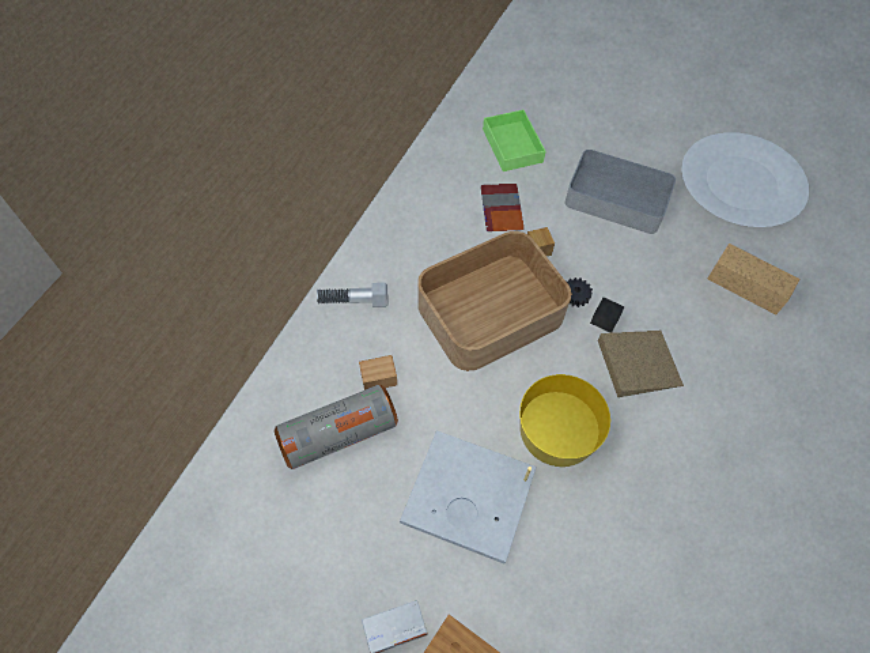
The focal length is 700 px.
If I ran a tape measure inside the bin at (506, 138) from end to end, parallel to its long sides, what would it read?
8.7 centimetres
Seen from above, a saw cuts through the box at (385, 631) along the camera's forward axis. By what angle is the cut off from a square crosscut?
18 degrees
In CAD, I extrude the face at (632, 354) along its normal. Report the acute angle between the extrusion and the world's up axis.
13 degrees
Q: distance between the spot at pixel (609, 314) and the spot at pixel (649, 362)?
7.6 centimetres
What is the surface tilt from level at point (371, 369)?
0 degrees
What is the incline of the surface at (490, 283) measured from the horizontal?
0 degrees
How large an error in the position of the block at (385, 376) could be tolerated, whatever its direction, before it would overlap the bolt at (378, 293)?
7.7 centimetres
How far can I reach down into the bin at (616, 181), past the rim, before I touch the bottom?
3.4 centimetres
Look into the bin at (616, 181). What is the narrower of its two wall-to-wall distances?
8.3 centimetres
